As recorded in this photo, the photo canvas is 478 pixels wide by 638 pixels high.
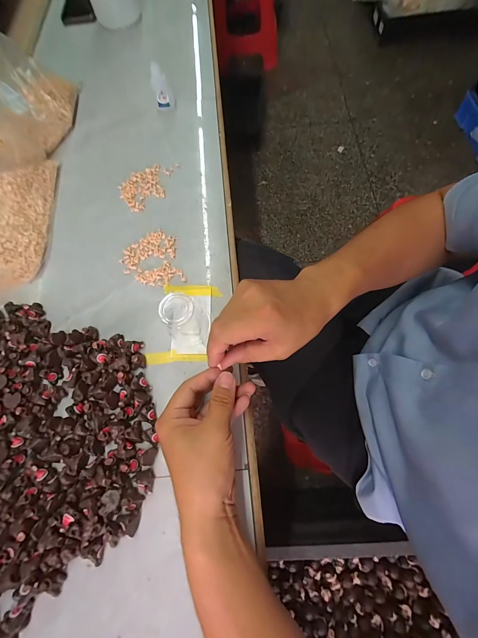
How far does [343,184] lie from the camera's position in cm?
132.3

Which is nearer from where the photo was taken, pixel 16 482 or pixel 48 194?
pixel 16 482

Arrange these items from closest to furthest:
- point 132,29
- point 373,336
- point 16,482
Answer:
point 16,482 < point 373,336 < point 132,29

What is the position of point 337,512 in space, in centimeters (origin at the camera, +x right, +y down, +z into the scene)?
(21.9, 43.2, 64.1)

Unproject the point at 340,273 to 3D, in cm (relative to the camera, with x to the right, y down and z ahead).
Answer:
(10.9, -4.9, 31.0)

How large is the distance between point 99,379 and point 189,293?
0.507ft

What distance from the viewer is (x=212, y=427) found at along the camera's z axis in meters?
0.27

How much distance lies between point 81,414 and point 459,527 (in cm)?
37.1

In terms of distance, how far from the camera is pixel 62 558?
0.28 m

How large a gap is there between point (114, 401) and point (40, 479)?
0.10 meters

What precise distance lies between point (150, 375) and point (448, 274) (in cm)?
48.8

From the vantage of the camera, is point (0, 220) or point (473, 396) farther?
point (0, 220)

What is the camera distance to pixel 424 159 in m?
1.33

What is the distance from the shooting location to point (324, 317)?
0.29 metres

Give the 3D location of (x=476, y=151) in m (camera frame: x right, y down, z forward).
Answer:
(1.080, -0.763, 1.306)

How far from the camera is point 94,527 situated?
0.29 m

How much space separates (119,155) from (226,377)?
439 millimetres

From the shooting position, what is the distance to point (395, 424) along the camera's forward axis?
1.037 ft

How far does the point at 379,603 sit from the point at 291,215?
4.085 ft

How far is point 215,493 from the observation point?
0.786ft

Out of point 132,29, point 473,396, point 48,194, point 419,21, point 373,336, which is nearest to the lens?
point 473,396

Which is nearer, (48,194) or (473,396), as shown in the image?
(473,396)

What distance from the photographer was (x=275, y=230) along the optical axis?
49.78 inches
